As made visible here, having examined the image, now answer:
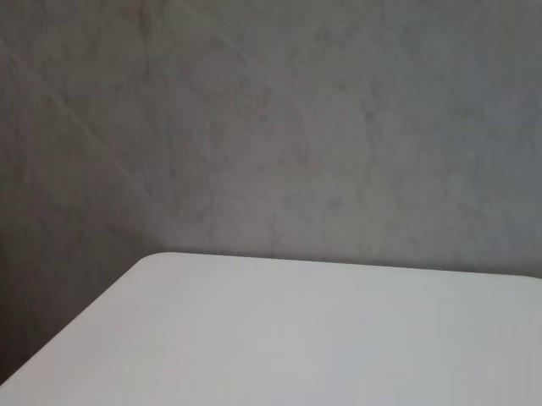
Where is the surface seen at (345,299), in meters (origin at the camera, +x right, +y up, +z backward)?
(0.065, -0.076, -0.419)

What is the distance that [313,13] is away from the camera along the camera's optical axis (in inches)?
15.89

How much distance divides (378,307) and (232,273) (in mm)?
135

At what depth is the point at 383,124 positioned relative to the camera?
42.4 cm

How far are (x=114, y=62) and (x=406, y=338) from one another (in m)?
0.332

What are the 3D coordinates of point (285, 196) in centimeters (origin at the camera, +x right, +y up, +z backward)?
(1.9, 0.8, -46.8)

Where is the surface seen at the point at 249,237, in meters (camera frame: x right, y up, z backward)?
(-0.015, -0.031, -0.492)

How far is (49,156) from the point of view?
506 mm

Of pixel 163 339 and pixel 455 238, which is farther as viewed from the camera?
pixel 455 238

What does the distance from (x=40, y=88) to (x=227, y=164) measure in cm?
18.8

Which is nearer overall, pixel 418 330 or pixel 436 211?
pixel 418 330

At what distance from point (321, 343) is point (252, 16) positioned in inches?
10.19

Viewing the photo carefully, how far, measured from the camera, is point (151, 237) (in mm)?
516

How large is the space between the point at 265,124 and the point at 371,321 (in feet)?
0.609

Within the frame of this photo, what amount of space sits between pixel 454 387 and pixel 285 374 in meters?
0.103

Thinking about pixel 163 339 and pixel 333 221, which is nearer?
pixel 163 339

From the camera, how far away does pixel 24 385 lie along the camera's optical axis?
0.333 m

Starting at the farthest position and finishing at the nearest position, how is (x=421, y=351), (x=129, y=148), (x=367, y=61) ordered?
(x=129, y=148) > (x=367, y=61) > (x=421, y=351)

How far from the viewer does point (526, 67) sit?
1.263 ft

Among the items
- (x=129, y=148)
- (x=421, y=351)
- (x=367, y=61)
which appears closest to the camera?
(x=421, y=351)

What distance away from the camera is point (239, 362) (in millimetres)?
345

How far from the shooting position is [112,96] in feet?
1.536

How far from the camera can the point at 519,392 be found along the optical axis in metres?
0.310
